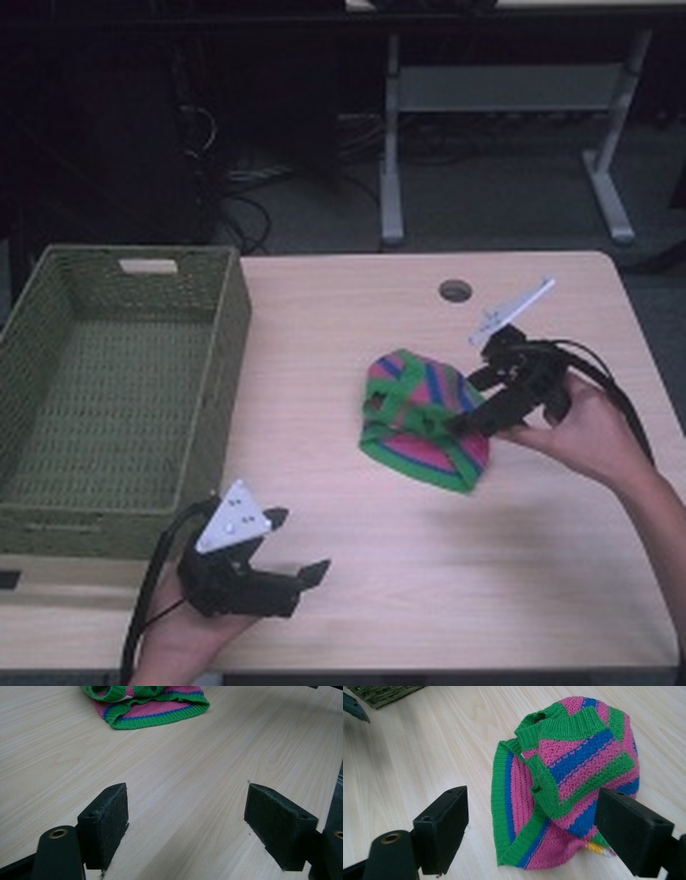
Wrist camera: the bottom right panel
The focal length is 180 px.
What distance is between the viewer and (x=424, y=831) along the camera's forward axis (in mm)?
63

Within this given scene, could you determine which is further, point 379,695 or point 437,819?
point 379,695

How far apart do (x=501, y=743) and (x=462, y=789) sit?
145 millimetres

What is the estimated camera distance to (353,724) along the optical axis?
28.0 centimetres

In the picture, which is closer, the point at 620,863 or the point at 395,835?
the point at 395,835

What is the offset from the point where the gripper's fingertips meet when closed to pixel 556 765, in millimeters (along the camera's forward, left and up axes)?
(27, -25, 20)

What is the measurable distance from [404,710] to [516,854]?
27.4 cm

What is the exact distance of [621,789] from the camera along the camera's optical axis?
0.502ft

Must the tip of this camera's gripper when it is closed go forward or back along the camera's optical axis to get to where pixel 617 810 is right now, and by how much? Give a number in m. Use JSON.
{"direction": "back", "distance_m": 0.033}

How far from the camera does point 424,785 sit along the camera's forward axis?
22.6cm

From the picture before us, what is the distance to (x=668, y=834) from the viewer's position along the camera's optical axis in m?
0.062

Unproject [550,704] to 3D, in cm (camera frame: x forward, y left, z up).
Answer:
(24.1, -5.0, 10.8)

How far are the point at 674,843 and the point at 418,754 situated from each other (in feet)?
0.883

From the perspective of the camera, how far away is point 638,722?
0.703 feet

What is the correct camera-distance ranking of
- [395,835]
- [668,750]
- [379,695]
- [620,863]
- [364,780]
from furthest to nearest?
1. [379,695]
2. [364,780]
3. [668,750]
4. [620,863]
5. [395,835]

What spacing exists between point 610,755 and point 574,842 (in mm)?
79

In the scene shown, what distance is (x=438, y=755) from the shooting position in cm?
23.8

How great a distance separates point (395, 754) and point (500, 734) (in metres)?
0.154

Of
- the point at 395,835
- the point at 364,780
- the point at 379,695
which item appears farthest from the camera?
the point at 379,695

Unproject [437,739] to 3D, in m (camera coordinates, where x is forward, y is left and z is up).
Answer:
(0.247, 0.109, 0.061)

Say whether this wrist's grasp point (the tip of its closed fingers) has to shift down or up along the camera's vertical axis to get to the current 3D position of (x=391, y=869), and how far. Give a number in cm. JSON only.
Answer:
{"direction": "down", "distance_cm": 1.7}

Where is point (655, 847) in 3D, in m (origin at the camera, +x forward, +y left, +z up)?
(0.063, -0.051, -0.023)

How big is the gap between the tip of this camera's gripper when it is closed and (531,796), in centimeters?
8.8

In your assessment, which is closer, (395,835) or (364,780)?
(395,835)

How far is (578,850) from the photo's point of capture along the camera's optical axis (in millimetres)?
163

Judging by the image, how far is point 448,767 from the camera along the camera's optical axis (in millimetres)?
230

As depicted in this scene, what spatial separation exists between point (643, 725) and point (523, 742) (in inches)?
6.04
